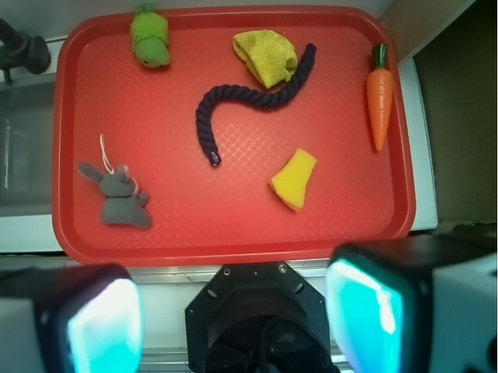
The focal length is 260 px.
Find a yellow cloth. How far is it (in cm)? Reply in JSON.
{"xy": [266, 54], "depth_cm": 27.1}
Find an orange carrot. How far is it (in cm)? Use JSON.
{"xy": [379, 97], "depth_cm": 29.5}
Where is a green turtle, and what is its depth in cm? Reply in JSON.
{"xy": [150, 37], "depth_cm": 28.5}
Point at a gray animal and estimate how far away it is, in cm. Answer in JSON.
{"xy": [118, 196], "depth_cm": 26.4}
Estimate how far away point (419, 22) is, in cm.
26.3
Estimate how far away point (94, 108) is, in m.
0.305
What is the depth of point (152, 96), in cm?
30.7
